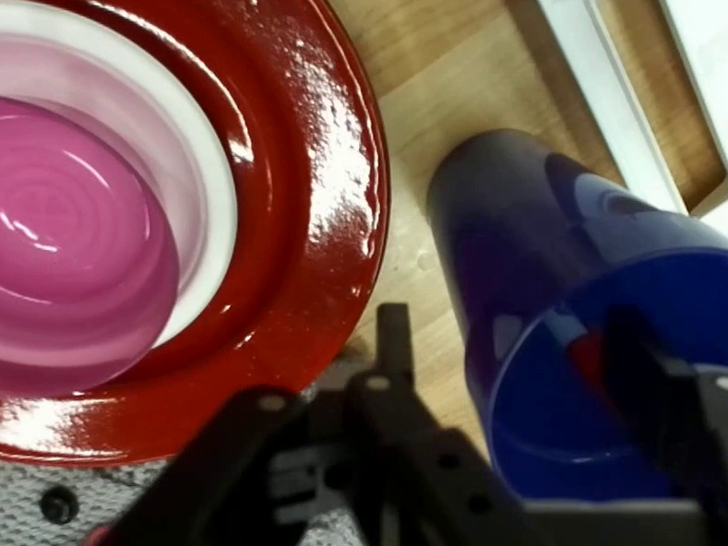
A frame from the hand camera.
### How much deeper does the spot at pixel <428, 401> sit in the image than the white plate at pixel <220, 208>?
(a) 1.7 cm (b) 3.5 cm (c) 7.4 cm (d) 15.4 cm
(c)

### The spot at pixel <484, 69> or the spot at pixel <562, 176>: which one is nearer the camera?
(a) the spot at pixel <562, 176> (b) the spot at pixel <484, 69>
(a)

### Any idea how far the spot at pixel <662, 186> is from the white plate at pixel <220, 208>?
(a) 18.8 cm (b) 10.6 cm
(a)

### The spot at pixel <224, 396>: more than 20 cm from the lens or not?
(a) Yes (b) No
(a)

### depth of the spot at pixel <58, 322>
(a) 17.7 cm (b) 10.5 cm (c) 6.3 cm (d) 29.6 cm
(d)

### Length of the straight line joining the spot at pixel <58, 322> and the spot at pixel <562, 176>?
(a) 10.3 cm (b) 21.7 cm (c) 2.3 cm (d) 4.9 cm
(b)

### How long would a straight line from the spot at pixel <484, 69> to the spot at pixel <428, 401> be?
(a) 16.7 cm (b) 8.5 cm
(a)

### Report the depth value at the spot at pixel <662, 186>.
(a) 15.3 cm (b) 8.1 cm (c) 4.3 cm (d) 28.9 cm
(d)

